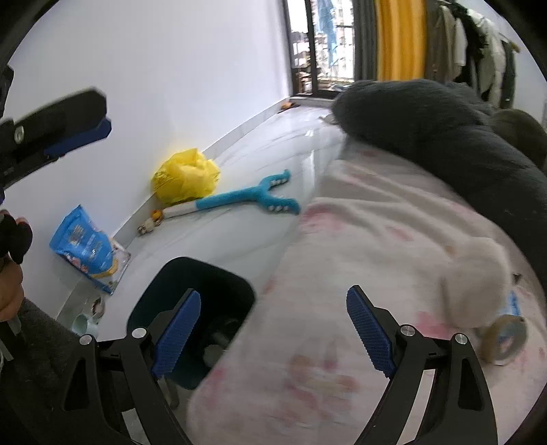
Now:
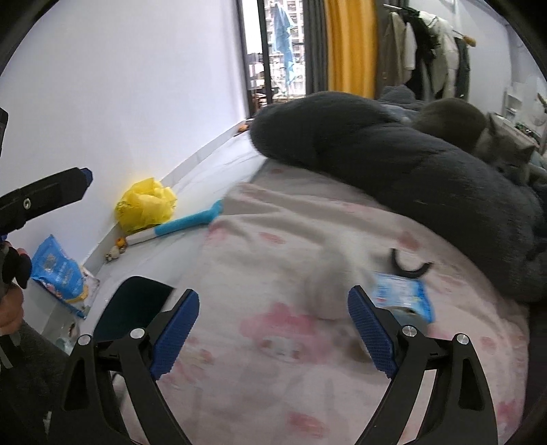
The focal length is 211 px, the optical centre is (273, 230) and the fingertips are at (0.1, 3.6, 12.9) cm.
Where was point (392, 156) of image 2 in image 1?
[488, 162]
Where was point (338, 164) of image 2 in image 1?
[434, 158]
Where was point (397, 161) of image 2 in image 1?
[492, 167]
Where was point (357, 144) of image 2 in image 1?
[456, 142]
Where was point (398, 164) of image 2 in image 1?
[492, 171]
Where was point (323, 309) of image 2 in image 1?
[468, 318]
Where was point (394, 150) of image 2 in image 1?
[489, 156]
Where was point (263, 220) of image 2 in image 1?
[384, 211]
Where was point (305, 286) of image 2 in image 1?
[442, 292]
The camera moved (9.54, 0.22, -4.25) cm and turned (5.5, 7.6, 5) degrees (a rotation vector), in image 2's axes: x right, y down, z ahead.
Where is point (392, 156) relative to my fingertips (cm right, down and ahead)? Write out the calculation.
Match in image 1: (488, 162)
Lens distortion: too large to triangulate
Depth ~ 24.4 cm
Right of the camera ~ 16.4 cm
Down from the camera ~ -10.2 cm
Offset = (right, down, depth) - fingertips = (16.4, -10.2, 24.4) - (0.1, 3.6, 12.9) = (16.3, -13.8, 11.5) cm
Would the fingertips close on that exact spot? no
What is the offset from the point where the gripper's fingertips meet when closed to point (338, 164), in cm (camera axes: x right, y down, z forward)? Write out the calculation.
Match in image 1: (434, 158)
Lens distortion: too large to triangulate
Depth ~ 31.2 cm
Right of the camera ~ 10.4 cm
Down from the camera ~ -10.5 cm
Offset = (right, down, depth) - fingertips = (10.4, -10.5, 31.2) - (0.1, 3.6, 12.9) = (10.3, -14.1, 18.3) cm
Would the fingertips close on that exact spot? no
